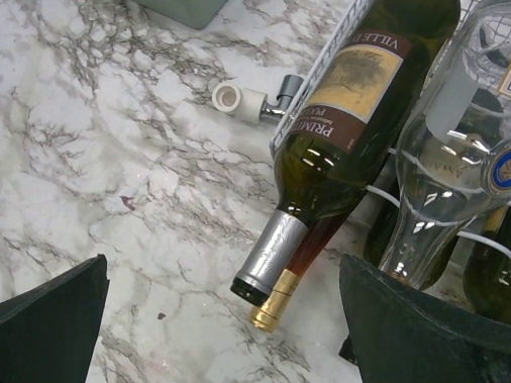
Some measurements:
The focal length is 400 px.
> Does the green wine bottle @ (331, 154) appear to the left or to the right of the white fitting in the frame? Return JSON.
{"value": "right"}
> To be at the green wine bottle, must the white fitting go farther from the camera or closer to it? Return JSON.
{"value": "closer"}
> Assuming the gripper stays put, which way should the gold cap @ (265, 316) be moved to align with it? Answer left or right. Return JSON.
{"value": "left"}
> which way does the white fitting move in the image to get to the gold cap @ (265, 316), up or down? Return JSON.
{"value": "down"}
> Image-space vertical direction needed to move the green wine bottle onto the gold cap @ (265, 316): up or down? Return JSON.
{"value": "down"}
